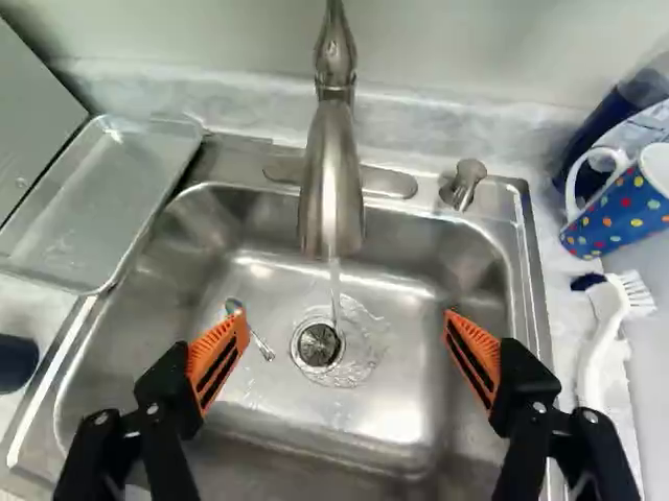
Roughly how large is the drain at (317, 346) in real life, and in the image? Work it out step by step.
Real size ≈ 9.8 cm
Edge pixels: (296, 360), (337, 335)
Size in the image = √((337 - 296)² + (360 - 335)²) = 48 px
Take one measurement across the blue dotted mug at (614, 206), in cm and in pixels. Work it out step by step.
Real size ≈ 12.4 cm
Edge pixels: (614, 149), (614, 249)
Size in the image = 249 - 149 = 100 px
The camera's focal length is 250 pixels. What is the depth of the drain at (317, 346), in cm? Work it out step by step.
Distance = focal length · real size / size in the image = 250 · 9.8 / 48 = 51.0 cm
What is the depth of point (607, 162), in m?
0.302
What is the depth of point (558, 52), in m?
0.298
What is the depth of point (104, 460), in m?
0.088
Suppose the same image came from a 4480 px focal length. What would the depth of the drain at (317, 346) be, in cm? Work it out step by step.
Distance = focal length · real size / size in the image = 4480 · 9.8 / 48 = 914.7 cm
